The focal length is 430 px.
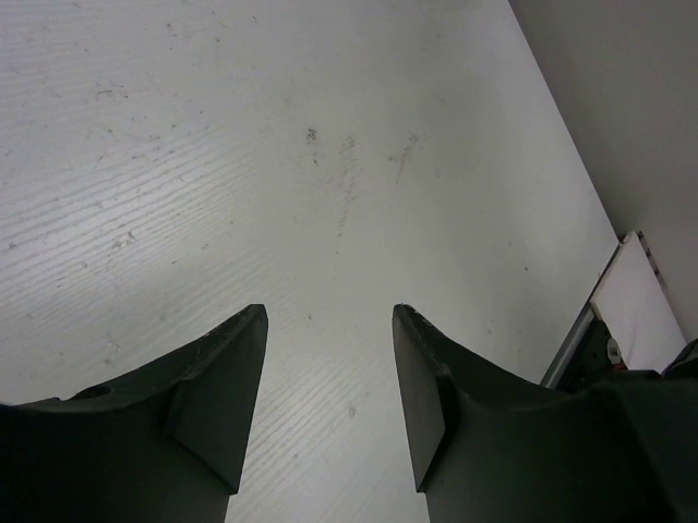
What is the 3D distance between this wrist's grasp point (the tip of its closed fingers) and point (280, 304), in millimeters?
91

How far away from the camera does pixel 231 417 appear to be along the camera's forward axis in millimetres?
108

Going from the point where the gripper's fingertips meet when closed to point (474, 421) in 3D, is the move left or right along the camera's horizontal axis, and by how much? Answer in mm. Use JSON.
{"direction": "right", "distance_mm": 23}

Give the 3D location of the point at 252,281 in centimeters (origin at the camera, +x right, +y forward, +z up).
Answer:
(-4.7, 22.8, -0.8)

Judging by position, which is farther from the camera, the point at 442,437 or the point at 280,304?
the point at 280,304

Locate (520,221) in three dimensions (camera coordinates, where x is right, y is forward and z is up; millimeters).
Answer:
(173, 408, 44)

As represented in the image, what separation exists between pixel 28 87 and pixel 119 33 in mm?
55

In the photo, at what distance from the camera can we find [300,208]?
0.26 metres

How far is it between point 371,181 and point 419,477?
22.3 centimetres

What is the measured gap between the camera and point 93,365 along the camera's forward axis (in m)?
0.18

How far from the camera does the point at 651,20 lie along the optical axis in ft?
1.51

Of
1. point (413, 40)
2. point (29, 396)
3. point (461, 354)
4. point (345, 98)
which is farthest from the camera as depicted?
point (413, 40)

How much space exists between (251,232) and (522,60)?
0.42m

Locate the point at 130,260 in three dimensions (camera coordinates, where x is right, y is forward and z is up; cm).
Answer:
(-9.6, 19.3, 0.3)

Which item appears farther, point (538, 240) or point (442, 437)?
point (538, 240)

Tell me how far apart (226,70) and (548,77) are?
0.45m

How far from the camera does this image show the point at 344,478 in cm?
23.7

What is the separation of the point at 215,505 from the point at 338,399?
0.505 ft

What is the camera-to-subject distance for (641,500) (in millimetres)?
31

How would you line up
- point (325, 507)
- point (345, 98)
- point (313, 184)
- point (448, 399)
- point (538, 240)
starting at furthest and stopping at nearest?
point (538, 240) > point (345, 98) > point (313, 184) > point (325, 507) > point (448, 399)

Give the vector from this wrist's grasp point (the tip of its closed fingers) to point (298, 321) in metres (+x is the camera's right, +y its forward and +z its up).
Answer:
(-0.019, 0.090, -0.014)

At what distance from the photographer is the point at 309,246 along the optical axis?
0.25 metres

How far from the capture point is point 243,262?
0.745ft

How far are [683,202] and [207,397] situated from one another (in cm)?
63.4

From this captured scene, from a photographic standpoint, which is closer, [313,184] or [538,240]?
[313,184]

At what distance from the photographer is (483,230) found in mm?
367

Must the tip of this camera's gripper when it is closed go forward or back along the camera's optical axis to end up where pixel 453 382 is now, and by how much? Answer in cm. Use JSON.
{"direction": "back", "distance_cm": 7.1}
